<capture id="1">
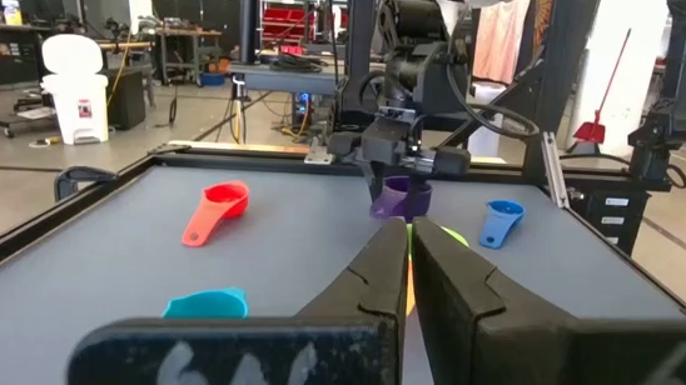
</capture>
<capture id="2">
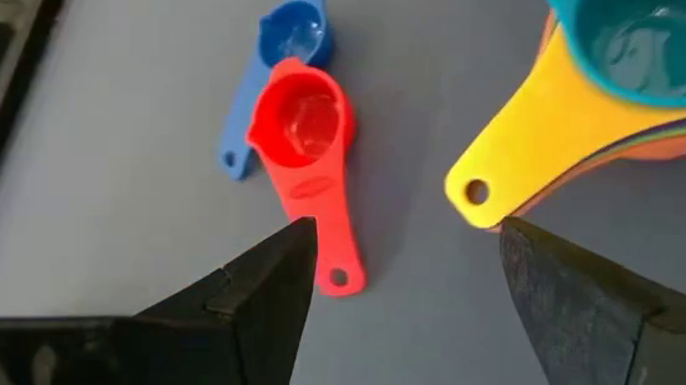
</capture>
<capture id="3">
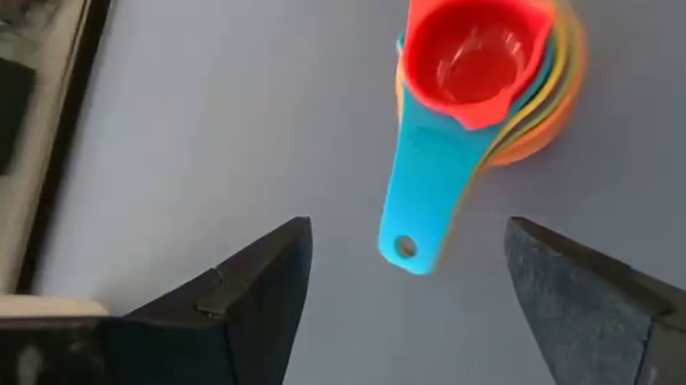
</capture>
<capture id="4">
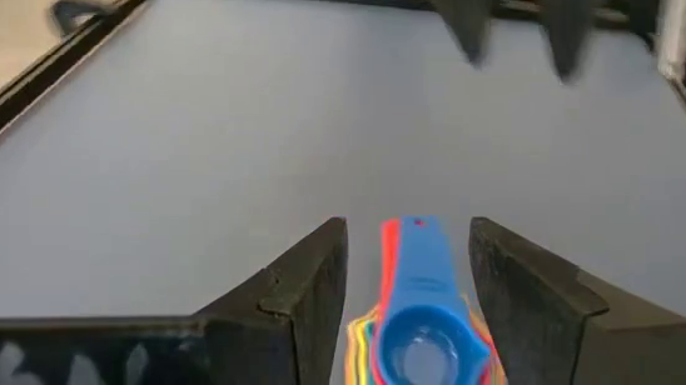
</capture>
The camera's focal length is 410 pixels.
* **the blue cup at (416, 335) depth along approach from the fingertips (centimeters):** 8
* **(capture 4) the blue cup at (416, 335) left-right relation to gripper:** right
